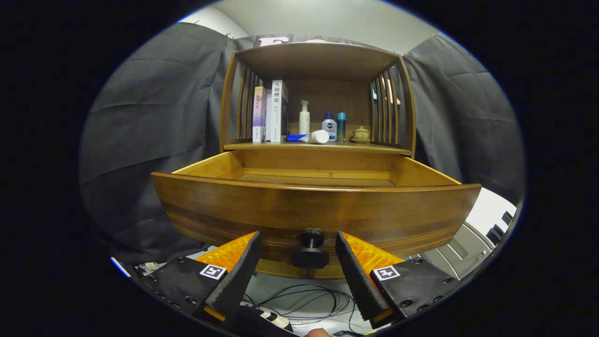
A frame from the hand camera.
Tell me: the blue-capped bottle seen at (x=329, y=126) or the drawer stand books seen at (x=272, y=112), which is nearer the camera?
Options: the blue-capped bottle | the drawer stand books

the drawer stand books

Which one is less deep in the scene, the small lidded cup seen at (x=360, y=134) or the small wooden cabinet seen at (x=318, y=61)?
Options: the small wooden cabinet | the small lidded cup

the small wooden cabinet

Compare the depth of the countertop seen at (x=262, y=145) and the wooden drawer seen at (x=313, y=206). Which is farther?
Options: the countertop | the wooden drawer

the countertop

